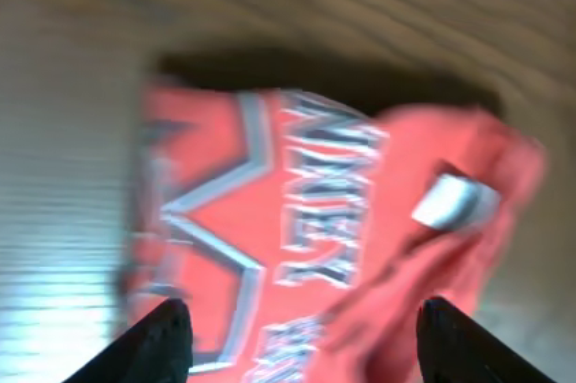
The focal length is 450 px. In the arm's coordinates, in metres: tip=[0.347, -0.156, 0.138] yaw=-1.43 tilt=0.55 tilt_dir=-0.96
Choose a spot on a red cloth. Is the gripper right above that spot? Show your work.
Red cloth: pixel (282, 188)
Spot straight below the gripper: (182, 195)
Offset right in the picture: about 0.041 m
Offset up in the picture: about 0.000 m
Picture right, in the arm's axes = (cos(yaw), sin(yaw)) = (cos(-1.43), sin(-1.43)) = (0.140, -0.990)
Picture up, in the arm's axes = (-sin(yaw), cos(yaw)) = (0.990, 0.140)
Move = offset right * picture right + offset up * picture up = 0.041 * (0.140, -0.990) + 0.000 * (0.990, 0.140) = (0.006, -0.041) m
Target = tip + move = (0.347, -0.156) + (0.006, -0.041) = (0.353, -0.197) m
Length of the move = sqrt(0.006^2 + (-0.041)^2) = 0.041 m
Lined up (within 0.02 m)? 0.041 >= 0.02, so no
